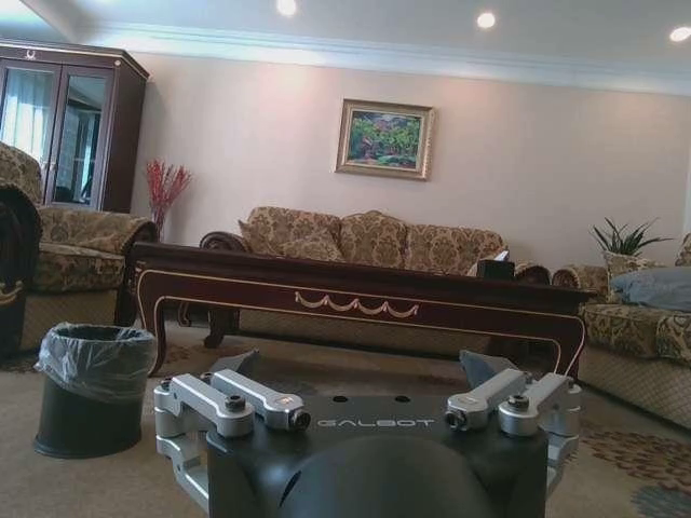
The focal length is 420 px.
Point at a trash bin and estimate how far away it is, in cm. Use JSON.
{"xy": [94, 366], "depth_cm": 93.1}
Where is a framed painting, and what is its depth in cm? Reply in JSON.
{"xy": [384, 135], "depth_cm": 369.7}
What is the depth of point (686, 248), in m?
2.35
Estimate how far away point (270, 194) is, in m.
3.74
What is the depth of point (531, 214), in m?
3.60
